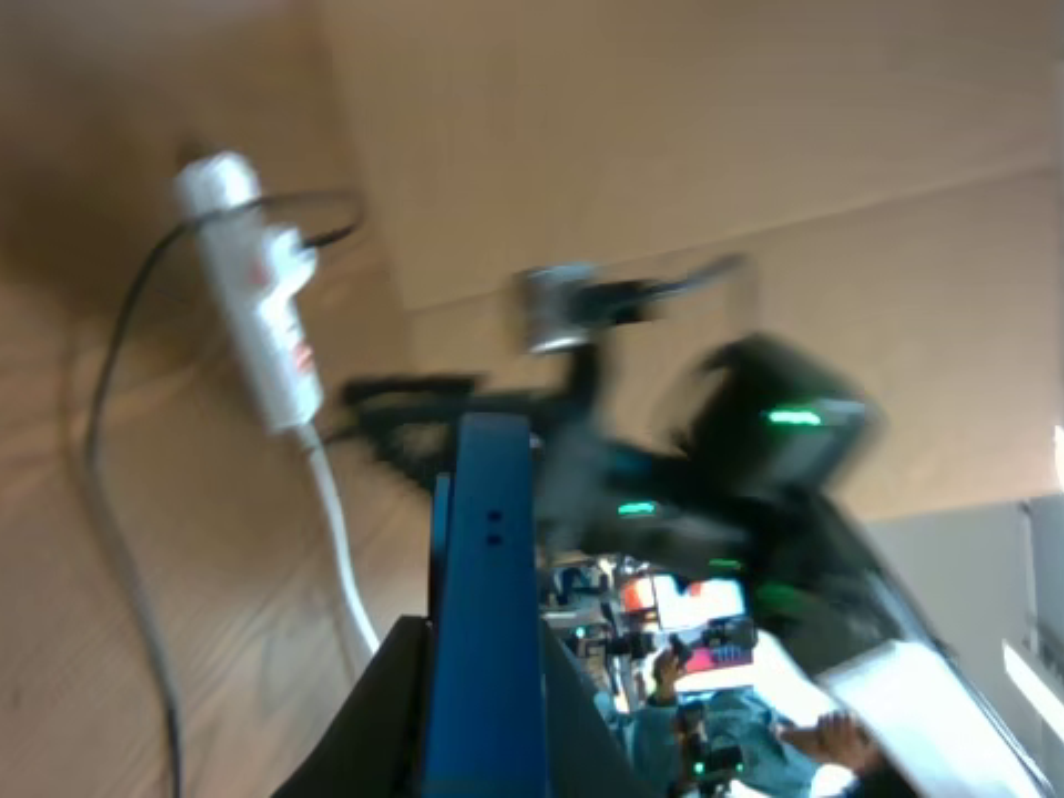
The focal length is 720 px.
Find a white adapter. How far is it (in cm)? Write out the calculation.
Position in the image: (260, 264)
Edges: (219, 157), (316, 409)
Apparent size = sqrt((316 - 219)^2 + (409 - 157)^2) = 270 px
Real size: about 20.6 cm
Distance from the camera = focal length * real size / apparent size = 720 * 20.6 / 270 = 54.9 cm
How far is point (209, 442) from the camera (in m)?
0.486
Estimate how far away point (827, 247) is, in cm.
84.6
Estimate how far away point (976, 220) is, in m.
0.805
